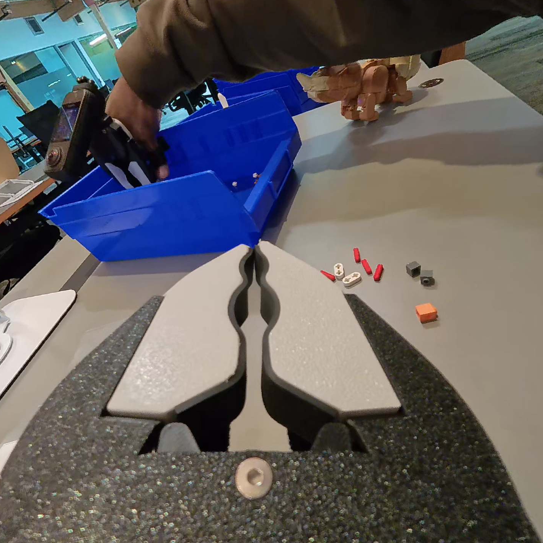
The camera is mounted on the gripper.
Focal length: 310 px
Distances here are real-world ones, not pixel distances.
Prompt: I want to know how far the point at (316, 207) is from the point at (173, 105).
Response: 471.7 cm

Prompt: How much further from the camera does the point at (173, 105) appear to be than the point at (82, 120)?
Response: 387.2 cm

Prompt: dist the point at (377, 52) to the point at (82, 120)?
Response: 34.0 cm

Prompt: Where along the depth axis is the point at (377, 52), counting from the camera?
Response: 31.8 cm

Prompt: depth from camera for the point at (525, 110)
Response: 35.2 cm

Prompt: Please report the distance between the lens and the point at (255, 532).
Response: 4.4 cm

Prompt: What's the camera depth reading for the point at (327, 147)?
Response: 46.7 cm

